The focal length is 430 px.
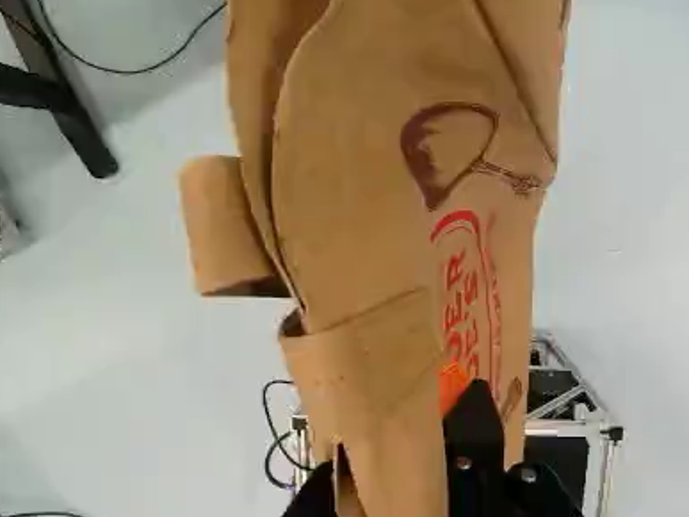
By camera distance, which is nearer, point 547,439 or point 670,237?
point 547,439

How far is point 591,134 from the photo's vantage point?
1.04m

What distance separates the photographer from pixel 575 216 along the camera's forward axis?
3.541 feet

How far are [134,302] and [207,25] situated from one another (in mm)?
797

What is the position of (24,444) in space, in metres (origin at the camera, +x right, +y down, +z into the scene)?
(-1.032, 0.615, 1.560)

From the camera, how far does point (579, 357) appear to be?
1121 mm

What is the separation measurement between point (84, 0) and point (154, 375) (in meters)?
1.04

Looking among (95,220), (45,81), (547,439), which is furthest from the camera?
(95,220)

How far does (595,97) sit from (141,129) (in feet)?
4.00

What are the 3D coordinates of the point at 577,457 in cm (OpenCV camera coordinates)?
(40.0, 34.5, 65.5)

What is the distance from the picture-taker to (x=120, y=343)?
1.43 metres

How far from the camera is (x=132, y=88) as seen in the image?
1.31 metres

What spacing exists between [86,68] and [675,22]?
1.54 metres

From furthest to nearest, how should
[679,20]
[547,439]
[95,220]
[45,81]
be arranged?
[95,220] > [45,81] > [679,20] > [547,439]

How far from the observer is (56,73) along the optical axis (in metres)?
1.32

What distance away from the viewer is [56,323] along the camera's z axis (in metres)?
1.47

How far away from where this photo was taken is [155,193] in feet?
4.39

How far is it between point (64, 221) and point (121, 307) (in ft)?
0.93

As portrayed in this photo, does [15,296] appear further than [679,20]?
Yes

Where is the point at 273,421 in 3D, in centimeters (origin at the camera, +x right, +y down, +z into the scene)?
(-21.9, 51.0, 136.3)

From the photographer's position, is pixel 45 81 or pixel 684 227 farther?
pixel 45 81

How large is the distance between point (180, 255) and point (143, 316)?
234 mm

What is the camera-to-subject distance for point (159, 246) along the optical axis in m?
1.36
